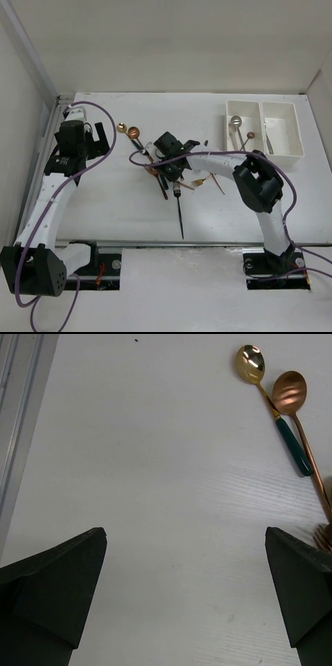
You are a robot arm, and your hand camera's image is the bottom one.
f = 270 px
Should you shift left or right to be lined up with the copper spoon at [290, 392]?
right
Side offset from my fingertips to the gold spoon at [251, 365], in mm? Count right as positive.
77
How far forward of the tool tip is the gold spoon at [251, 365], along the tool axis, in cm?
26.1
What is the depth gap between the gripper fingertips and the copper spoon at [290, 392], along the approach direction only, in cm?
23.5
